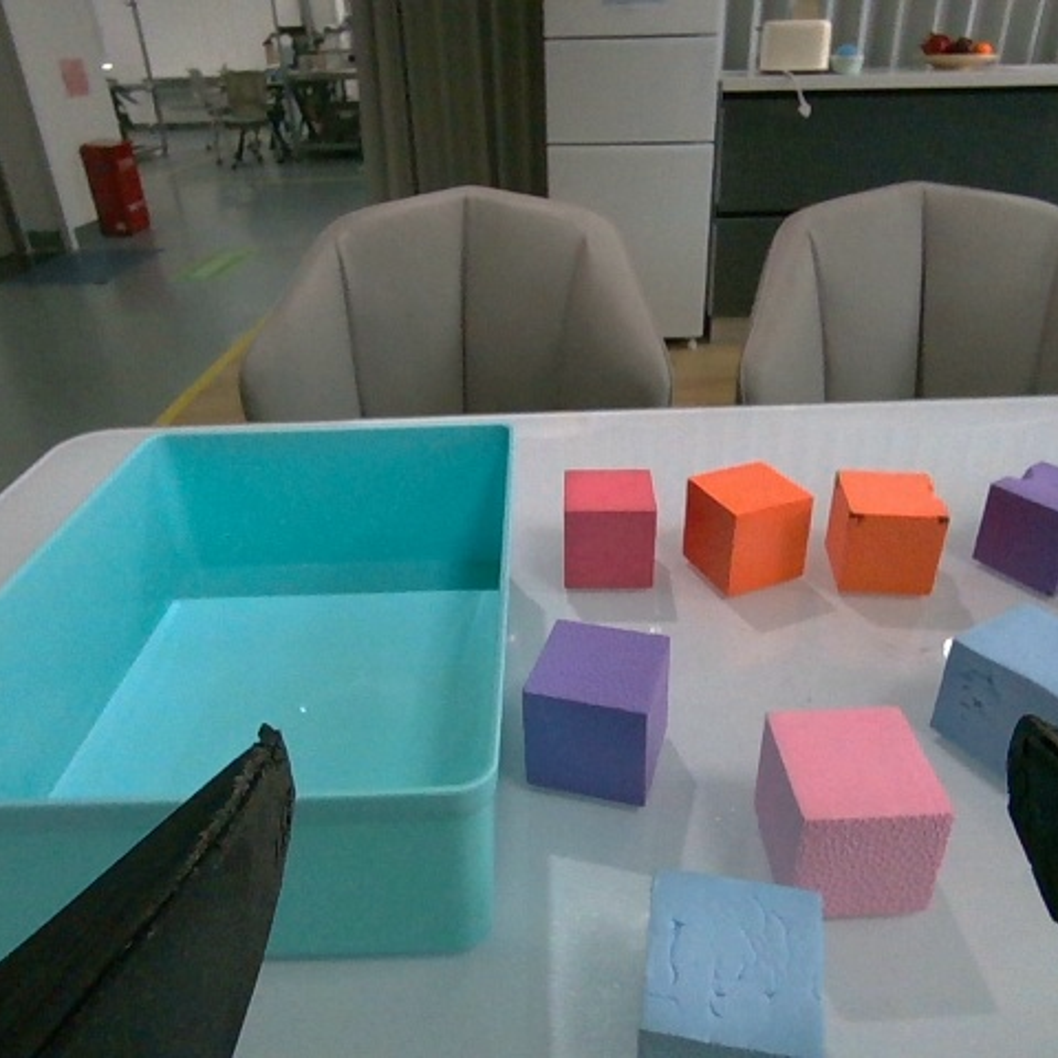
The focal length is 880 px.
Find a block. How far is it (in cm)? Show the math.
Location: (851, 805)
Edges: (848, 707), (858, 914)
Apparent size = √((858 - 848)² + (914 - 707)²) = 207 px
Actual size ≈ 8.5 cm
Distance = focal length · actual size / apparent size = 880 · 8.5 / 207 = 36.1 cm
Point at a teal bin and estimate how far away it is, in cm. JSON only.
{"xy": [305, 583], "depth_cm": 60.3}
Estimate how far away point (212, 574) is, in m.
0.614
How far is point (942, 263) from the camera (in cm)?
105.1
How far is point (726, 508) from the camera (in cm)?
55.2
